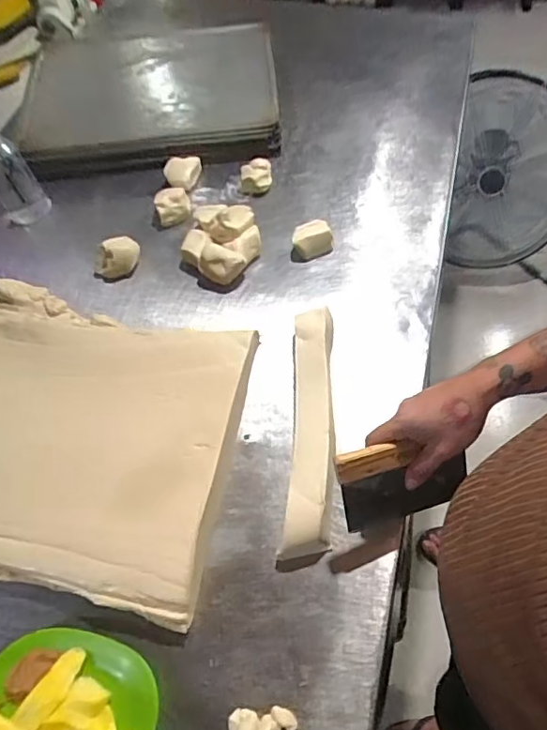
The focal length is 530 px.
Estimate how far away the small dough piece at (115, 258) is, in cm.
81.5
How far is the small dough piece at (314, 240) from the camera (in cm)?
82.0
